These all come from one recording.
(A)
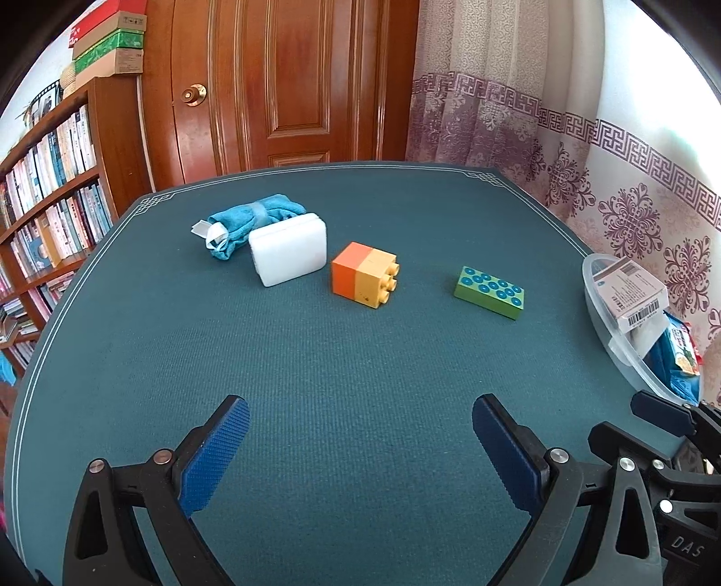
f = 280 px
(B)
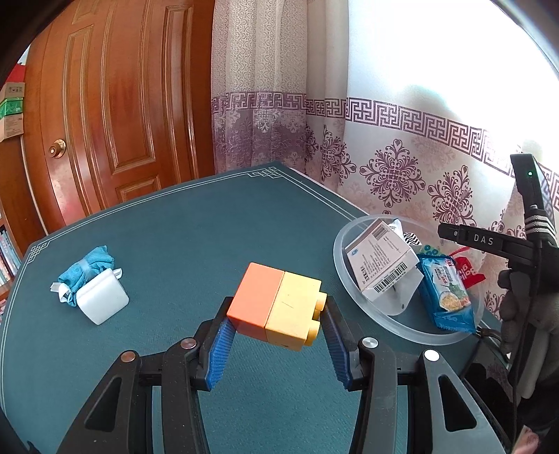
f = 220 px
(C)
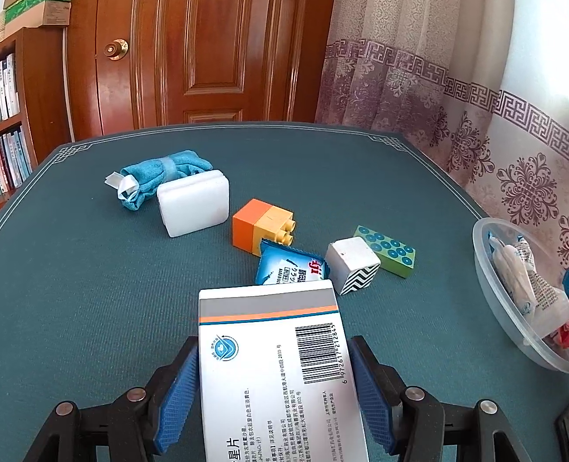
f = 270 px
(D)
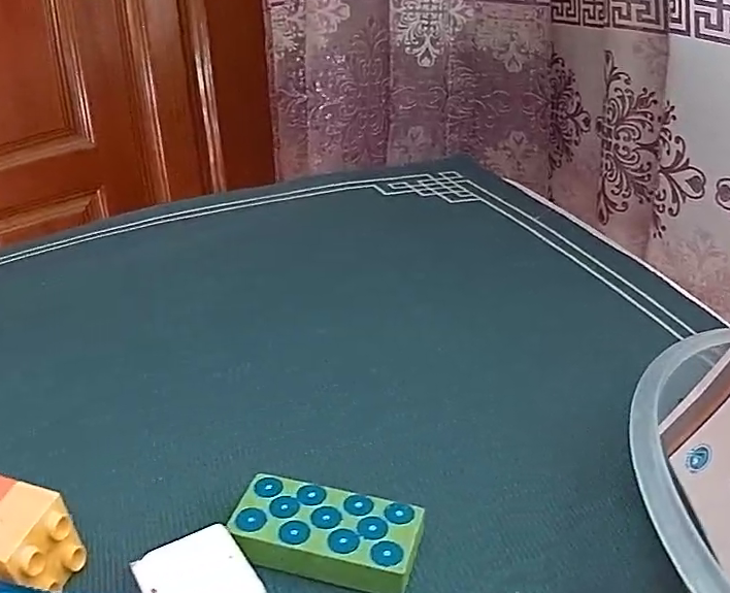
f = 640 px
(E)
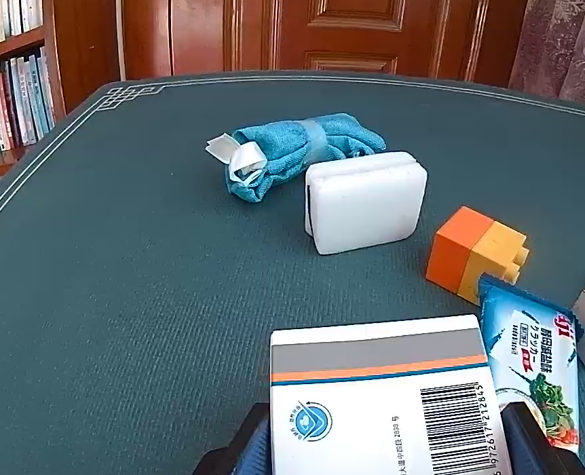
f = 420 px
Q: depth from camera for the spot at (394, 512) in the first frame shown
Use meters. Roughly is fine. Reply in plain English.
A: Judging by eye, the spot at (394, 512) in the first frame shown is 0.12 meters from the camera.
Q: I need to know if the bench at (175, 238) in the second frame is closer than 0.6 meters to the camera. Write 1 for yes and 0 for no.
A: 1
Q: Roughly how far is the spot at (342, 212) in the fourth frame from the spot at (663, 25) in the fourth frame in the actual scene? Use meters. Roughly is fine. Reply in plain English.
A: The distance from the spot at (342, 212) in the fourth frame to the spot at (663, 25) in the fourth frame is 0.29 meters.
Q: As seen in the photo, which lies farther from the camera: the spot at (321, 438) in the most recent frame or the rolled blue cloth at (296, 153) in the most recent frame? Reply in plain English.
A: When the spot at (321, 438) in the most recent frame and the rolled blue cloth at (296, 153) in the most recent frame are compared by camera distance, the farther is the rolled blue cloth at (296, 153) in the most recent frame.
